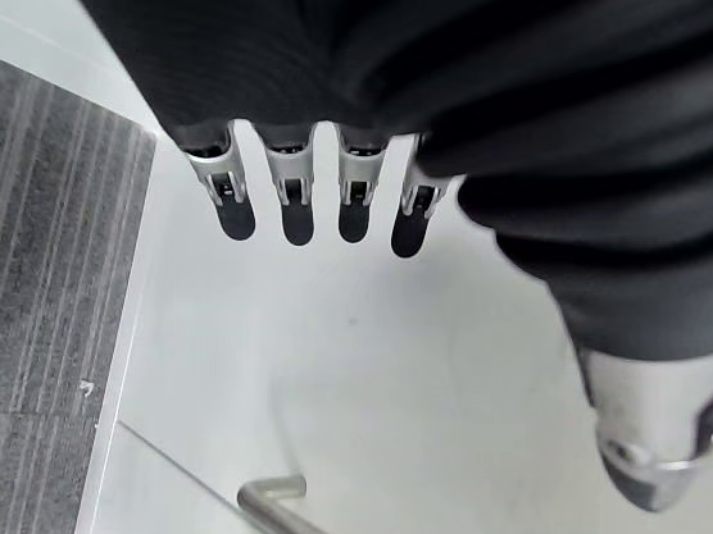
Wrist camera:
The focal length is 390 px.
How far does the spot at <126, 502> lie from the point of view of this shot?
Options: 20 centimeters | 39 centimeters | 139 centimeters | 73 centimeters
-> 39 centimeters
Could you check which is nearer to the camera, the metal bar handle located at <299, 530> or the spot at <33, 22>?
Options: the metal bar handle located at <299, 530> | the spot at <33, 22>
-> the metal bar handle located at <299, 530>
How distant is the spot at <0, 290> from the metal bar handle located at <299, 530>?
Options: 115 centimeters | 53 centimeters
-> 53 centimeters
how far away is the spot at <87, 105> from the camera in this shot
Options: 27 centimeters | 55 centimeters
-> 55 centimeters
Could you estimate how far the spot at <0, 290> is from the camera?
Options: 205 centimeters | 48 centimeters | 99 centimeters | 425 centimeters
-> 48 centimeters
